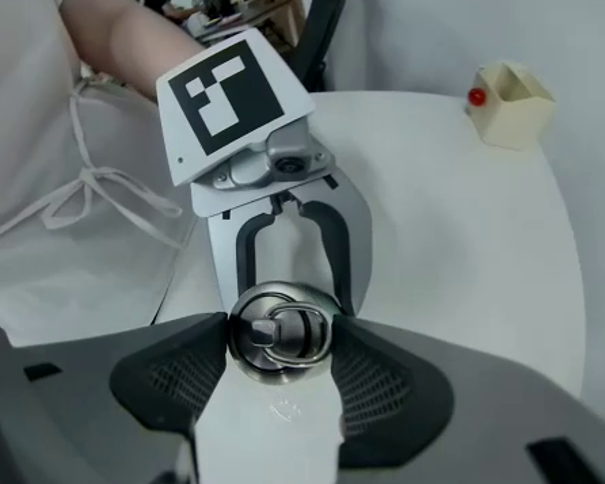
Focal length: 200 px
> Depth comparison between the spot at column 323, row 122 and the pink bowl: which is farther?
can't see any pink bowl
